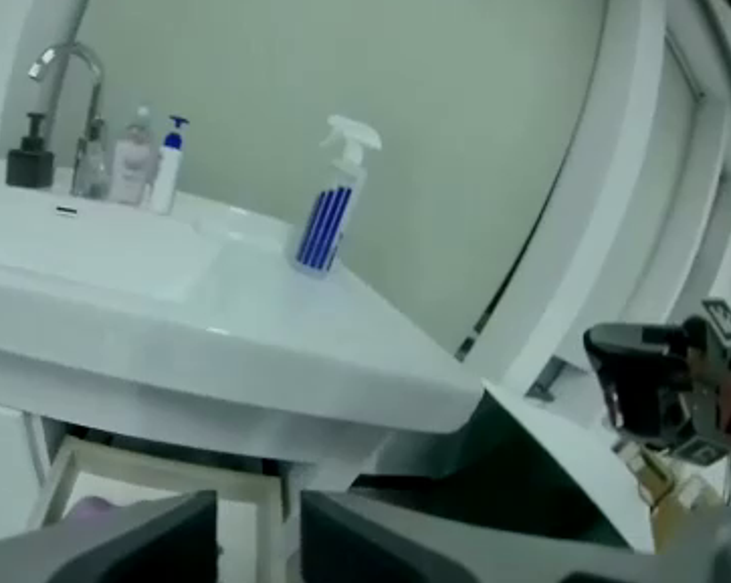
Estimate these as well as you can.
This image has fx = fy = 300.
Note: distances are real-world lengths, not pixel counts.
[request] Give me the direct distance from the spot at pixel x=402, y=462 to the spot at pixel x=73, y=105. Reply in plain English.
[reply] 153.2 centimetres or so.
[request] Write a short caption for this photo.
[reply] A gripper's view of a white bathroom sink and the space beneath it.
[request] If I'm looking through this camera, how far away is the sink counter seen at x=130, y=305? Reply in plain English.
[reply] I'd say 13.6 centimetres.
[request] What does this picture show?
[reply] It shows a tilted view of a white sink counter with a tap and several bottles on it, an open drawer below, and dark gripper fingers at the bottom edge.
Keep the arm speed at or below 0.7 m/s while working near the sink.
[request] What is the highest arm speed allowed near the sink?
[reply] 0.7 m/s
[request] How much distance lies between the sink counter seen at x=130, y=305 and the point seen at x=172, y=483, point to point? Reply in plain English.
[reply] Roughly 26.1 centimetres.
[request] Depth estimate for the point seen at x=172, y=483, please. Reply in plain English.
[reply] I'd estimate 25.5 centimetres.
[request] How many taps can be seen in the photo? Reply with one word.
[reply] One
